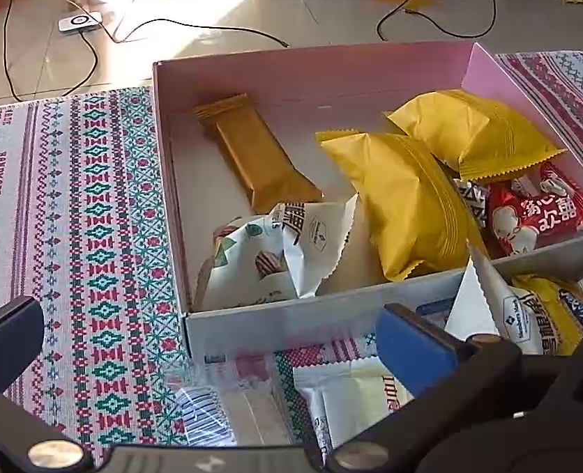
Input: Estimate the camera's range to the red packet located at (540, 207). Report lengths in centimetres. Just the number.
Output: 28.1
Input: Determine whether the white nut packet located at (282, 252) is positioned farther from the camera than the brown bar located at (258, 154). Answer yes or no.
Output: No.
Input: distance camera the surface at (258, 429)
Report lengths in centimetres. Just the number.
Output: 20.8
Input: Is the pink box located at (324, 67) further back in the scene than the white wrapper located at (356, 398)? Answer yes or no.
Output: Yes.
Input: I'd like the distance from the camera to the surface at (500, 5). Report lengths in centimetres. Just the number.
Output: 122.2
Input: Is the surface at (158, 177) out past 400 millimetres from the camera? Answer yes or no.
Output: No.
